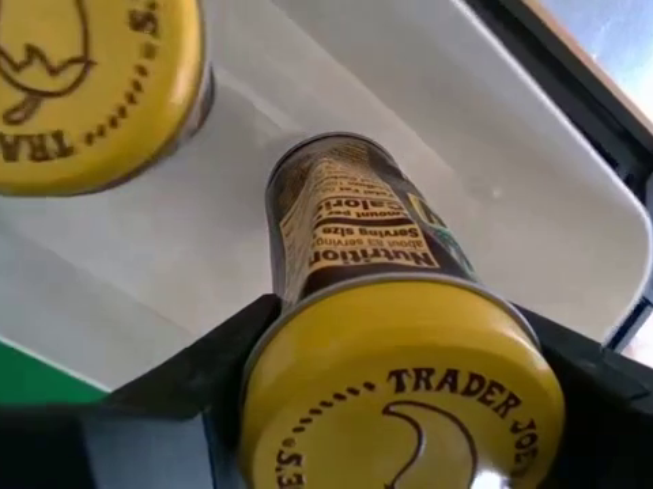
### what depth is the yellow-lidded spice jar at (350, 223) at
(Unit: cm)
The photo places the yellow-lidded spice jar at (350, 223) at a depth of 9.2 centimetres.

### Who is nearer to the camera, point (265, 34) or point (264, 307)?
Of the two, point (265, 34) and point (264, 307), the one nearest the camera is point (264, 307).

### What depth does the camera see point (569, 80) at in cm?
Seen from the camera, point (569, 80) lies at a depth of 19.6 centimetres.

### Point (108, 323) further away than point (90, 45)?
Yes

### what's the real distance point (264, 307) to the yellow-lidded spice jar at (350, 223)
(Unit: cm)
Point (264, 307) and the yellow-lidded spice jar at (350, 223) sit about 2.6 centimetres from each other.

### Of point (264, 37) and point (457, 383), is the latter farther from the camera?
No

